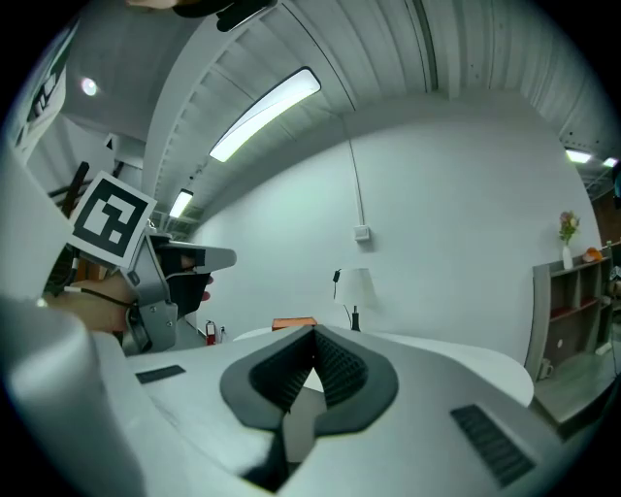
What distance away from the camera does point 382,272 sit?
77.8 centimetres

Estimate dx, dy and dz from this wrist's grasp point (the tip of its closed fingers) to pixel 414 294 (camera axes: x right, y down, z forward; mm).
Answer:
(547, 174, 562)

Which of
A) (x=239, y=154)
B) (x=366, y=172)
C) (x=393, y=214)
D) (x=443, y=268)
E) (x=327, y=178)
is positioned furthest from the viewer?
(x=239, y=154)

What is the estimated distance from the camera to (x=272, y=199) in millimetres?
1419

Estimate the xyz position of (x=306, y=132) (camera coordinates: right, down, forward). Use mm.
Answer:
(-71, -1294, 1333)

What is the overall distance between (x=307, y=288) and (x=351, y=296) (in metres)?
0.455

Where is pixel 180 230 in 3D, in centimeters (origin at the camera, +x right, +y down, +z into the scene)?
(-344.2, -55.4, 305.3)

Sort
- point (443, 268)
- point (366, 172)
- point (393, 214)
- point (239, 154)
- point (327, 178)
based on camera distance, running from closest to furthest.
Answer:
point (443, 268), point (393, 214), point (366, 172), point (327, 178), point (239, 154)

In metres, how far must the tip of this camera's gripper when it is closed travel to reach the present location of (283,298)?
1.103

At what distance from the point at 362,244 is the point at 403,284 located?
33.1cm

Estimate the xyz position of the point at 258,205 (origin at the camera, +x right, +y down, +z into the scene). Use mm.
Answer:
(-601, -516, 1534)

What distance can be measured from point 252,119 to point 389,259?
1371mm

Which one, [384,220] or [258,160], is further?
[258,160]

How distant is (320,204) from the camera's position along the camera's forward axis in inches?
42.45

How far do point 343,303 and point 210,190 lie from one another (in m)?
2.833

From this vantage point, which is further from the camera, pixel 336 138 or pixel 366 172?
pixel 336 138

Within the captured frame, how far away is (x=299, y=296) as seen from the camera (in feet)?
3.472

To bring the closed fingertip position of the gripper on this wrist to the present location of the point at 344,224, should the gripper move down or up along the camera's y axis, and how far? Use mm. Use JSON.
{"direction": "up", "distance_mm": 232}

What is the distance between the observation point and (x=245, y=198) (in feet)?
5.744

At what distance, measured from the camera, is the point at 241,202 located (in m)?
1.791

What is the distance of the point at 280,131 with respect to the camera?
1.315m

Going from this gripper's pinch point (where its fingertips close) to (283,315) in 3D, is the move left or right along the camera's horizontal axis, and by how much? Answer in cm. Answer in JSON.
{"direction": "left", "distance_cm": 22.4}

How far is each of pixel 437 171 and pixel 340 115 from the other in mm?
1067

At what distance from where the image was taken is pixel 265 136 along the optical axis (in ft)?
4.446

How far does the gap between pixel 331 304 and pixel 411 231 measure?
0.654m

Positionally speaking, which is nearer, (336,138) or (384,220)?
(384,220)

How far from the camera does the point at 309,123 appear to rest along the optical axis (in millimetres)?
1237
